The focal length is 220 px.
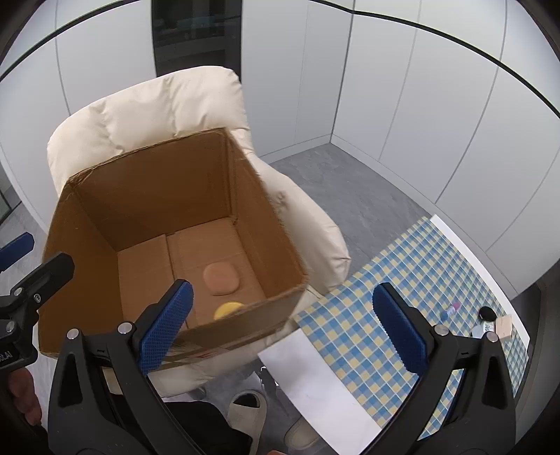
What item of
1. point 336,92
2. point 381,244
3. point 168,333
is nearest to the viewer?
point 168,333

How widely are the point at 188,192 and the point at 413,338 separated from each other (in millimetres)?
391

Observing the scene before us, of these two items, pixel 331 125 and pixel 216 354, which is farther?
pixel 331 125

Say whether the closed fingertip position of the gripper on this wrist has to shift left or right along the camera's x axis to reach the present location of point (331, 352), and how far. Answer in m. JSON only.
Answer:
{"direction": "right", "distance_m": 0.073}

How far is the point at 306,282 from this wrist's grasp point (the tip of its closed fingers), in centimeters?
4.4

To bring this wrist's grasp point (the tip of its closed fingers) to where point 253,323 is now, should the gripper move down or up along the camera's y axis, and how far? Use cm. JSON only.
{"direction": "down", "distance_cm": 6.2}

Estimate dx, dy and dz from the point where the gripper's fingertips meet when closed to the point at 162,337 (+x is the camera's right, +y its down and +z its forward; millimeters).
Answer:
(-50, 12, -59)

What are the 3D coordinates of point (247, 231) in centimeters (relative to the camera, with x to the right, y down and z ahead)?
(-6.2, 1.9, 39.7)

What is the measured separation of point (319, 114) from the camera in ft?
4.236

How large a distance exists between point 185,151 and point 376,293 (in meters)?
0.326

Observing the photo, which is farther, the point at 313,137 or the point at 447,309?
the point at 313,137

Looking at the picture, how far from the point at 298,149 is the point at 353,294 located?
1242 millimetres

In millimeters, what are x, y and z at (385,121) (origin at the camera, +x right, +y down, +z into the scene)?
(636, -606, 1110)

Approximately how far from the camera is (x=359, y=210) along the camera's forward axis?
111.1cm

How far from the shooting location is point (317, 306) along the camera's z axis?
32.6 cm

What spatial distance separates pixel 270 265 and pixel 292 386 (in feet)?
0.604

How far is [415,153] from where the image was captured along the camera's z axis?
1.042 meters

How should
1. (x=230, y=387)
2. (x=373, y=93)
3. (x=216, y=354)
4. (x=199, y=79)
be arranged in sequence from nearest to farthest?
1. (x=216, y=354)
2. (x=199, y=79)
3. (x=230, y=387)
4. (x=373, y=93)

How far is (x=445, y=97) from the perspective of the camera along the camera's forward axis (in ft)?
2.360

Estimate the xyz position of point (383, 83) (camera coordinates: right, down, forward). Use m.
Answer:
(0.598, -0.805, 0.973)

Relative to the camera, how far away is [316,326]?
0.296m

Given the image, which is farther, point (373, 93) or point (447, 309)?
point (373, 93)

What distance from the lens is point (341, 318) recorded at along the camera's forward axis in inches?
11.98

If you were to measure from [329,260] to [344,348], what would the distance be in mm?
144

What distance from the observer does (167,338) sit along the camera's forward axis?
7.3 cm

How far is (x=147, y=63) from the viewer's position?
1.673ft

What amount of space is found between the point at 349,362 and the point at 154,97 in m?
0.637
